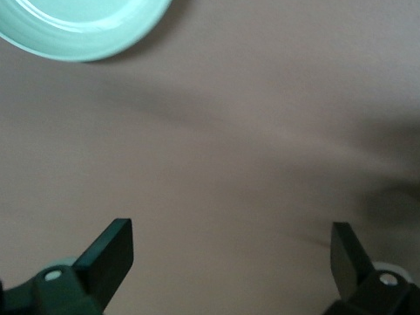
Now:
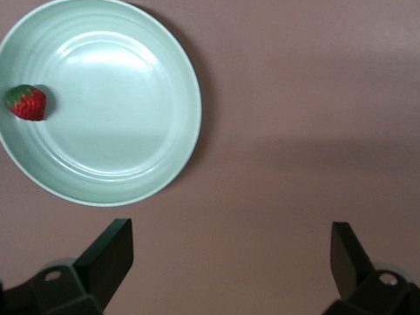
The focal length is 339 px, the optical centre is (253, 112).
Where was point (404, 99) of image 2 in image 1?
[414, 32]
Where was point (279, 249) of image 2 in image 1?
[227, 165]
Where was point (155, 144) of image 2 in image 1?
[118, 3]
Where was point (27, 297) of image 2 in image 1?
on the gripper
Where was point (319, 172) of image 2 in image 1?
[295, 89]
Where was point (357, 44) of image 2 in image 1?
out of view
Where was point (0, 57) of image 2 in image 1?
out of view
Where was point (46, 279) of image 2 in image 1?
on the gripper
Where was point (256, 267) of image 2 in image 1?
[198, 178]
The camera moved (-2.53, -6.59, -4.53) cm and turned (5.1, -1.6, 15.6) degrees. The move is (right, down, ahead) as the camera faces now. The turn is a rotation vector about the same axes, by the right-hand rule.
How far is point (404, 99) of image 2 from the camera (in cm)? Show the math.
Match in image 1: (414, 32)
Lens distortion: small
Corrected for the turn = (414, 32) rotated by (-5.1, 1.6, -15.6) degrees = (399, 21)
Parallax in y = 21 - 99 = -78 px
Pixels from centre = 21 - 112 = -91 px
Depth = (focal length * move down - pixels from centre * move ahead) / parallax = (339 * (-6.59) - (-91) * (-4.53)) / (-78) = (-2234.01 - 412.23) / (-78) = -2646.24 / (-78) = 33.9 cm
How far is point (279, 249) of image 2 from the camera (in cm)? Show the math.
Match in image 1: (227, 165)
Lens distortion: small
Corrected for the turn = (227, 165) rotated by (-5.1, 1.6, -15.6) degrees = (256, 200)
Parallax in y = 200 - 249 = -49 px
Pixels from centre = 200 - 112 = 88 px
Depth = (focal length * move down - pixels from centre * move ahead) / parallax = (339 * (-6.59) - 88 * (-4.53)) / (-49) = (-2234.01 - (-398.64)) / (-49) = -1835.37 / (-49) = 37.5 cm
